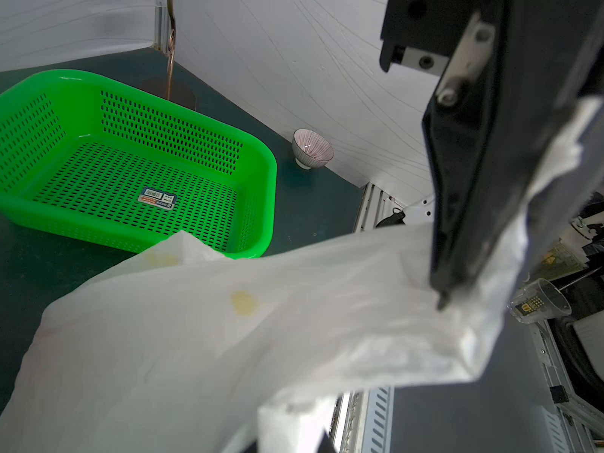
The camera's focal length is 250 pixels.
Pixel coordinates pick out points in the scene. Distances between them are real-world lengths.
Input: Next, the distance between point (18, 161) and point (100, 90).
Output: Approximately 15.3 cm.
Input: Roughly how much farther back than point (18, 161) is point (100, 90)?
Output: Approximately 7.2 cm.
Input: Check which of point (70, 25) and point (387, 428) is farther from the camera.
Output: Point (70, 25).
